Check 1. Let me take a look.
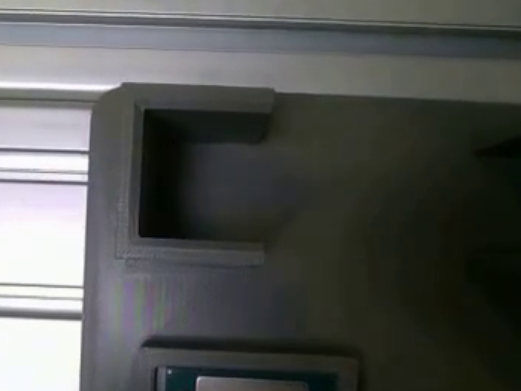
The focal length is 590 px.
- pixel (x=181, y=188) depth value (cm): 16.5
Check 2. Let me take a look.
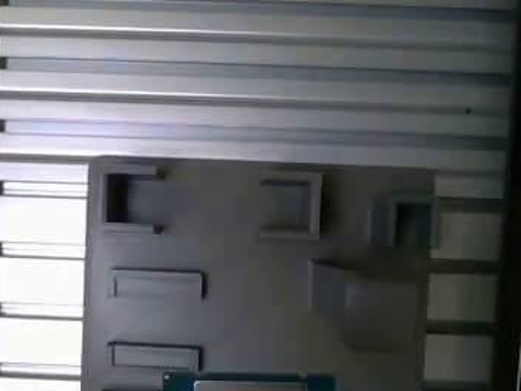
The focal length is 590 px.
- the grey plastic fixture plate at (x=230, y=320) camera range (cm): 36.8
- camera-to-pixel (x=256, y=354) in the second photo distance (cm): 36.8
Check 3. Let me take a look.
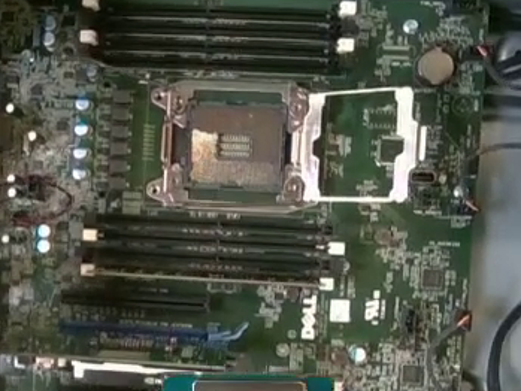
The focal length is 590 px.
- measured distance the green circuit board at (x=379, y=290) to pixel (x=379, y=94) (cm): 11.6
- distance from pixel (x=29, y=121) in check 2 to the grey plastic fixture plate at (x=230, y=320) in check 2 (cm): 18.0
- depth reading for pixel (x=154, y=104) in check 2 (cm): 37.8
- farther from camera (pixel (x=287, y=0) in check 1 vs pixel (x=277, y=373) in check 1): pixel (x=287, y=0) in check 1
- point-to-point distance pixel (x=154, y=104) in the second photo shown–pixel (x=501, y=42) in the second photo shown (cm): 22.1
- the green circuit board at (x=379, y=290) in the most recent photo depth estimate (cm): 36.0
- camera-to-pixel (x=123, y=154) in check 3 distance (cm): 35.1
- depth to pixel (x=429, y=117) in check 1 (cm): 17.4
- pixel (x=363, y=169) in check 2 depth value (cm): 38.2
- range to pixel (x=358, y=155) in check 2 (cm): 38.6
